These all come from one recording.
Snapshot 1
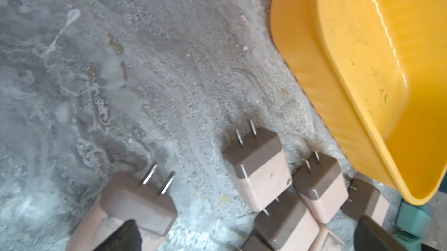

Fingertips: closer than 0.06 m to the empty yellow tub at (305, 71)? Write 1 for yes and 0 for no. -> 0
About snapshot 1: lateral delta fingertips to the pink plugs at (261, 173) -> right 0.011 m
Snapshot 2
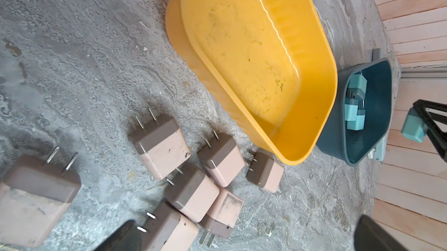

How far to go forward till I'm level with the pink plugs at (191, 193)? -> 0.096 m
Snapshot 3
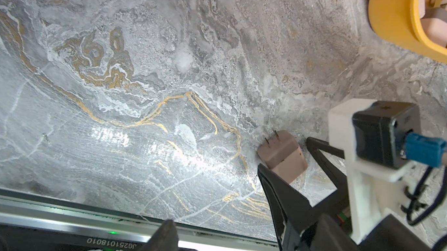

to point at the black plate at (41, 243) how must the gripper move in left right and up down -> left 0.179 m, then down 0.100 m
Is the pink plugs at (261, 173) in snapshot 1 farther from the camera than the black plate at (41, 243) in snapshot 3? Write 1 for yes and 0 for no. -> 0
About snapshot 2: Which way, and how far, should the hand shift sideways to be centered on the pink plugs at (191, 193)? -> left 0.055 m
